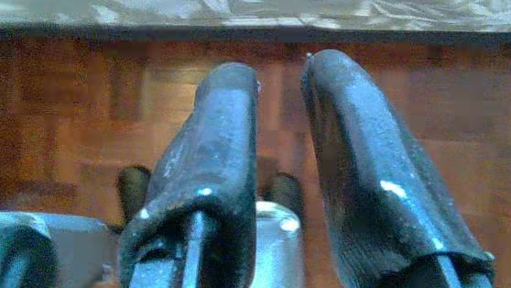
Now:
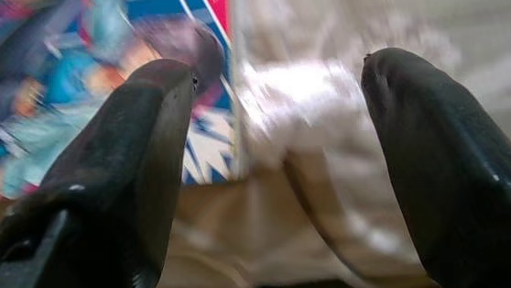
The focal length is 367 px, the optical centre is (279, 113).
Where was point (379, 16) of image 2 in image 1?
out of view
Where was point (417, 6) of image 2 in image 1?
out of view
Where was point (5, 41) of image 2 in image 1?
out of view
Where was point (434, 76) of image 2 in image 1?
on the gripper
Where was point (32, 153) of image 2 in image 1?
out of view
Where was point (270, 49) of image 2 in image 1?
out of view
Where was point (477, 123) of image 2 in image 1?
on the gripper
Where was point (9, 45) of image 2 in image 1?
out of view
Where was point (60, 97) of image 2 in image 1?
out of view
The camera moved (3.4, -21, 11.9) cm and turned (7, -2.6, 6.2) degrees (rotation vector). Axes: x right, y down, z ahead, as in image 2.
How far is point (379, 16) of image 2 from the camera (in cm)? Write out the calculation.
Same point in image 1: out of view, so can't triangulate
Estimated depth ≈ 16.7 cm
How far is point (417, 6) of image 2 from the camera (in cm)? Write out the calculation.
Same point in image 1: out of view, so can't triangulate
Estimated depth ≈ 16.6 cm
